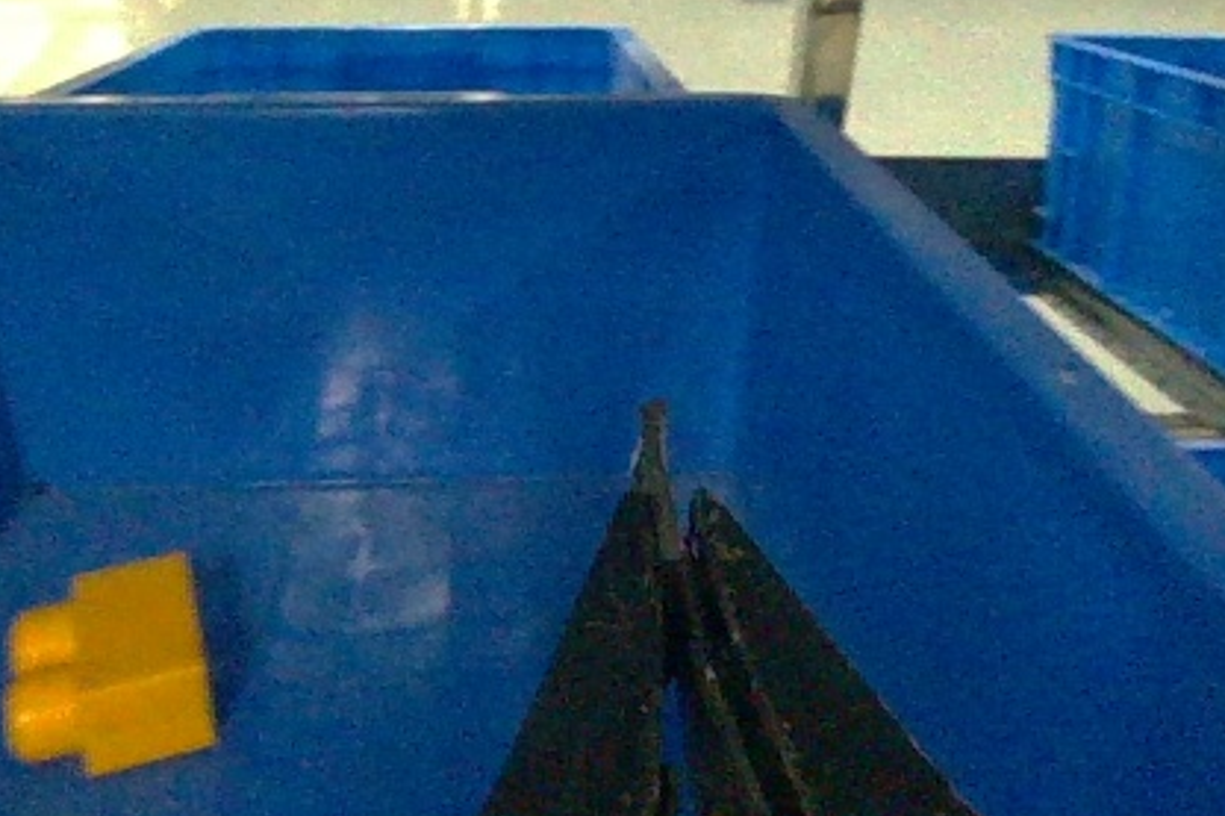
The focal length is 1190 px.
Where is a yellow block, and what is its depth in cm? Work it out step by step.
Location: (119, 661)
Endpoints: (8, 686), (205, 652)
Apparent span = √((205 - 8)² + (686 - 652)²) = 200 px
True span ≈ 5.9 cm
Distance = focal length · true span / apparent span = 1190 · 5.9 / 200 = 35.1 cm
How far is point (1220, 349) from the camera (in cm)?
68.7
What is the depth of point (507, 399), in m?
0.50
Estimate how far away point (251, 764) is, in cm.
36.5
